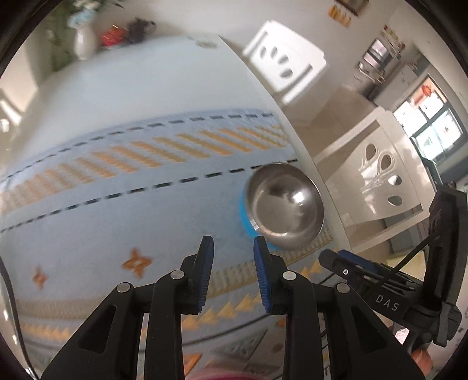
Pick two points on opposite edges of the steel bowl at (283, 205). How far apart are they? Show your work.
Physical span ≈ 11.5 cm
Opposite edges: (260, 167), (307, 244)
Span in pixels = √((307 - 260)² + (244 - 167)²) = 90 px
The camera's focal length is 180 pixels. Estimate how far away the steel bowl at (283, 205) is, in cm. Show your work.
Distance from the camera = focal length × physical span / span in pixels = 180 × 11.5 / 90 = 23.0 cm
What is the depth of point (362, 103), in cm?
272.7
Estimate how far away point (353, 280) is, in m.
0.113
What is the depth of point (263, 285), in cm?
7.9
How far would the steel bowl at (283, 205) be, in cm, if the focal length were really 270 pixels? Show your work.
Distance from the camera = focal length × physical span / span in pixels = 270 × 11.5 / 90 = 34.5 cm
